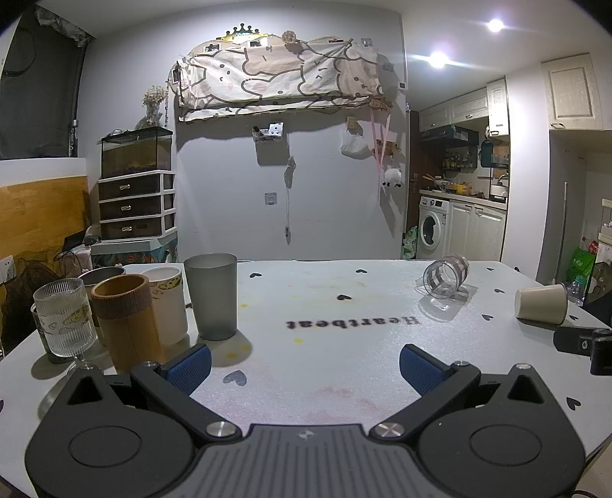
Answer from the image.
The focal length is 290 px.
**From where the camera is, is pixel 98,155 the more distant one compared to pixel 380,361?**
yes

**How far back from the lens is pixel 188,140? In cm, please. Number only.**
111.9

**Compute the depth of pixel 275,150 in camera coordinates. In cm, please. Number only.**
117.4

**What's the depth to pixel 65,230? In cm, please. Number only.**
96.0

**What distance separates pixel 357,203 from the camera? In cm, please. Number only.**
127.8

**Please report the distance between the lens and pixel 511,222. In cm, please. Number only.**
166.1

